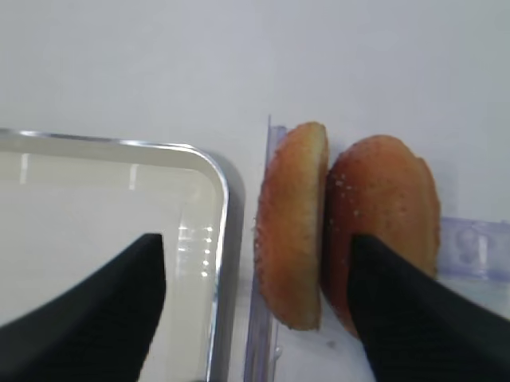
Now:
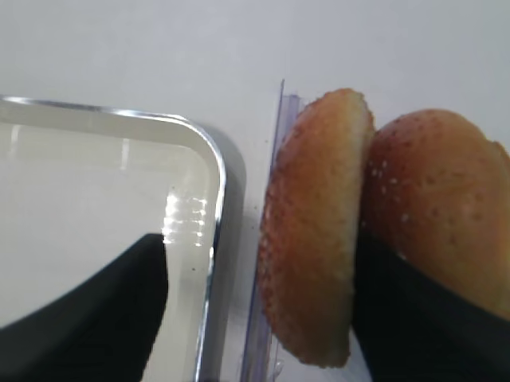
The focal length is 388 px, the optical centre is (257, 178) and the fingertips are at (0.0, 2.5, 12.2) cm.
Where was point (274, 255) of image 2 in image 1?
[263, 243]
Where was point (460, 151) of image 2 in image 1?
[391, 165]
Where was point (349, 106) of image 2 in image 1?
[312, 134]
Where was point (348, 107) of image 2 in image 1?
[311, 135]
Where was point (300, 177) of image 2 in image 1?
[278, 186]
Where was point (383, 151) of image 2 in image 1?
[342, 167]
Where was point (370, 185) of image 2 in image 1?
[334, 191]
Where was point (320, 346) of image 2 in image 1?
[299, 308]
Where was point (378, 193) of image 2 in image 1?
[339, 197]
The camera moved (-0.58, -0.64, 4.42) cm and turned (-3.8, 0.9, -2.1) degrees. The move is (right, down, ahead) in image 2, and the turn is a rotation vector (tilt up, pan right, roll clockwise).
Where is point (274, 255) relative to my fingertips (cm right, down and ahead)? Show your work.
Same point in image 1: (263, 243)
Lens distortion: small
Corrected for the turn = (263, 243) rotated by (3.8, -0.9, 2.1) degrees = (255, 217)
Disparity in y = 217 − 255 = -38 px
Pixels from centre = 217 − 178 = 39 px
Depth = (focal length × move down − pixels from centre × move ahead) ÷ disparity = (388 × (-0.64) − 39 × 4.42) ÷ (-38) = (-248.32 − 172.38) ÷ (-38) = -420.7 ÷ (-38) = 11.1 cm
Right of the camera = (x − centre x) × depth ÷ focal length = (274 − 257) × 11.1 ÷ 388 = 0.5 cm
Down from the camera = (y − centre y) × depth ÷ focal length = (255 − 178) × 11.1 ÷ 388 = 2.2 cm
Offset = (right, down, depth) − fingertips = (0.5, 2.2, 11.1) − (0.0, 2.5, 12.2) = (0.5, -0.3, -1.1) cm
Between the fingers? yes
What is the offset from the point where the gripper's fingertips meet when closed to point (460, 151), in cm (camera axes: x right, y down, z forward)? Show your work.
Same point in image 1: (391, 165)
Lens distortion: small
Corrected for the turn = (391, 165) rotated by (3.8, -0.9, 2.1) degrees = (386, 144)
Disparity in x = 386 − 460 = -74 px
Pixels from centre = 386 − 257 = 129 px
Depth = (focal length × move right − pixels from centre × move ahead) ÷ disparity = (388 × (-0.58) − 129 × 4.42) ÷ (-74) = (-225.04 − 570.18) ÷ (-74) = -795.22 ÷ (-74) = 10.7 cm
Right of the camera = (x − centre x) × depth ÷ focal length = (460 − 257) × 10.7 ÷ 388 = 5.6 cm
Down from the camera = (y − centre y) × depth ÷ focal length = (151 − 178) × 10.7 ÷ 388 = -0.7 cm
Offset = (right, down, depth) − fingertips = (5.6, -0.7, 10.7) − (0.0, 2.5, 12.2) = (5.6, -3.2, -1.5) cm
Between the fingers? no
